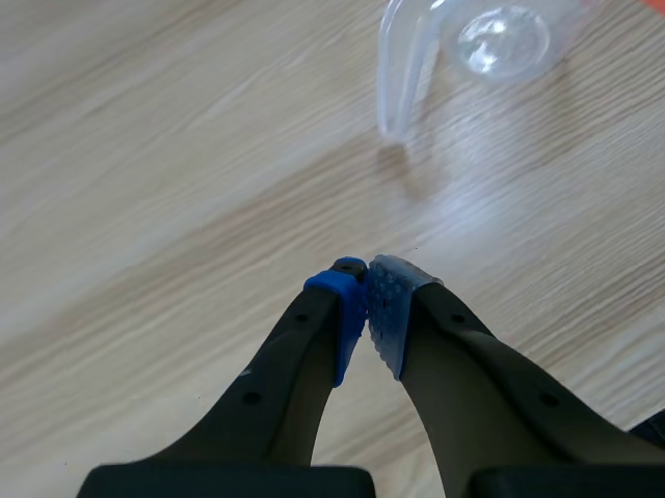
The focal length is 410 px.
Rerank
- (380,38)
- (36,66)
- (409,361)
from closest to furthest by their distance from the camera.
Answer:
(409,361), (380,38), (36,66)

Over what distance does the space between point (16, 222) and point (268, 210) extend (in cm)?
18.6

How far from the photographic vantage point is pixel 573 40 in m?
0.24

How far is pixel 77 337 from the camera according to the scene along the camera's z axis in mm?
242

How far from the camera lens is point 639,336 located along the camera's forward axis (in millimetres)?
185

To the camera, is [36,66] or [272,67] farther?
[36,66]

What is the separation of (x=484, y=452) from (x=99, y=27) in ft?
1.33

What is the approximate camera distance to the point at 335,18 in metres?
0.28

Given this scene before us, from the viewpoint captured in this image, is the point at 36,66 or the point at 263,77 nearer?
the point at 263,77

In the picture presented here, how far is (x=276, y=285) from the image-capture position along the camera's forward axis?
0.23 m

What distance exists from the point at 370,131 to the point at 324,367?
0.18 meters

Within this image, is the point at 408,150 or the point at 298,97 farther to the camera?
the point at 298,97

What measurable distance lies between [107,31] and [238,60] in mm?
129

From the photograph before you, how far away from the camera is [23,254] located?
271 millimetres

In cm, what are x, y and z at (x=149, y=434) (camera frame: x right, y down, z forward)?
(-9.9, 9.4, 21.5)

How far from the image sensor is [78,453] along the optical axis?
219 millimetres

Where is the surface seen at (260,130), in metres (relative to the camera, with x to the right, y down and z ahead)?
(-0.049, -0.083, 0.265)

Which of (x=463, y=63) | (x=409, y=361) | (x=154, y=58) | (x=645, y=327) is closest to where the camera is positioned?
(x=409, y=361)

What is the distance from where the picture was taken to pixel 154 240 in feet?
0.83

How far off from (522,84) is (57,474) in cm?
33.9

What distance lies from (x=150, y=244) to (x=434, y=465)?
0.665 ft

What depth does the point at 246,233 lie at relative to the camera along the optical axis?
0.795 feet

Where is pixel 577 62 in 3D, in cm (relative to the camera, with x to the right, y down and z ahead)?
(14.1, -11.4, 23.5)
